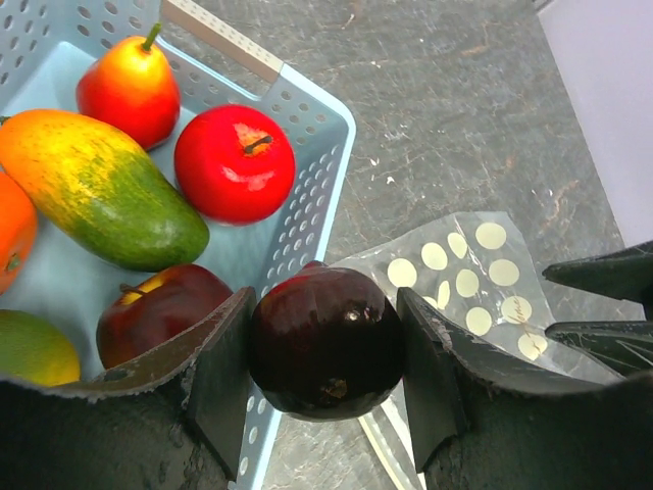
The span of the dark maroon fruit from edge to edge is 0.05 metres.
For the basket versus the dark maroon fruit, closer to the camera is the dark maroon fruit.
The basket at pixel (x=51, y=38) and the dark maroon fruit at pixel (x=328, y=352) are 0.29 metres apart.
